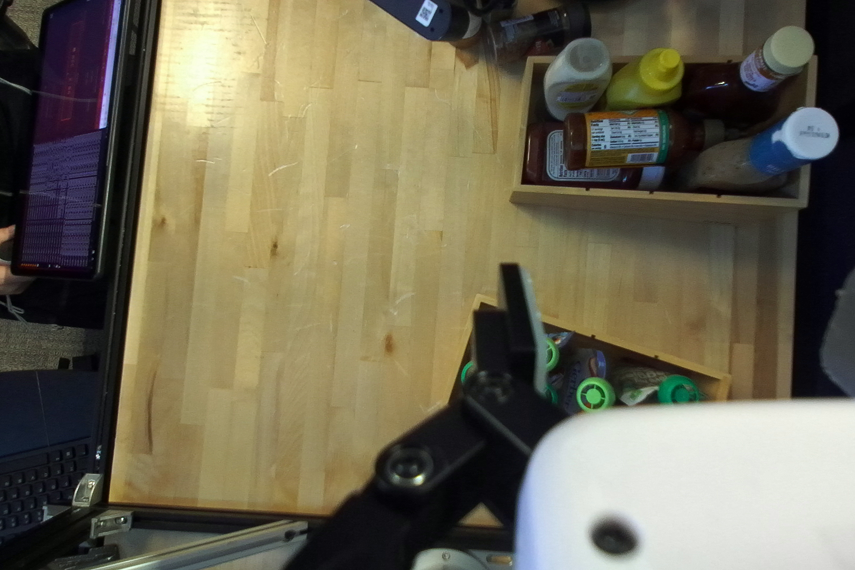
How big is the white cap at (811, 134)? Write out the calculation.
True span: about 4.4 cm
Edge pixels: (788, 116), (831, 151)
Apparent span = sqrt((831 - 788)^2 + (151 - 116)^2) = 55 px
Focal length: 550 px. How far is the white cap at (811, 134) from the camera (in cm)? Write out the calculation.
Depth = focal length * true span / apparent span = 550 * 4.4 / 55 = 44.0 cm
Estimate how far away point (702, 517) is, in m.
0.072
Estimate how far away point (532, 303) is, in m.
0.146
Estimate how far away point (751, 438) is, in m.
0.084
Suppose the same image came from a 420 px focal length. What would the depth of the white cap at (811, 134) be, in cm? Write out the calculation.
Depth = focal length * true span / apparent span = 420 * 4.4 / 55 = 33.6 cm
